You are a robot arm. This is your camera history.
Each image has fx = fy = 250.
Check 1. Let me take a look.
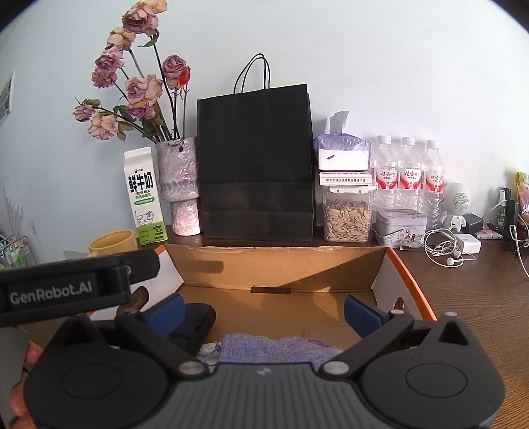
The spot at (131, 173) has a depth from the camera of 495 millimeters.
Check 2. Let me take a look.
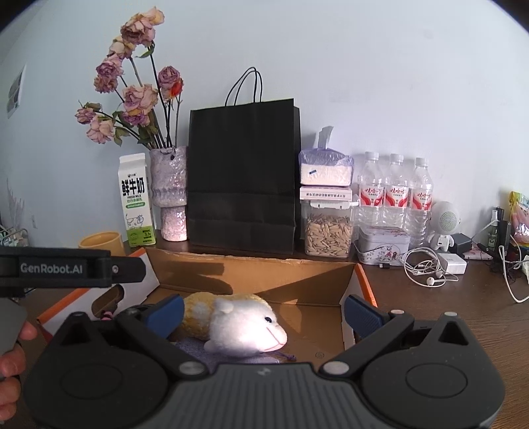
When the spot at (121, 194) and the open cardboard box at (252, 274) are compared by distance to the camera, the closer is the open cardboard box at (252, 274).
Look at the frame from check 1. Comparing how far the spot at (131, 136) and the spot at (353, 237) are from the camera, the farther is the spot at (131, 136).
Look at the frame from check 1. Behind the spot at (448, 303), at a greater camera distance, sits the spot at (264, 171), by 223 millimeters.
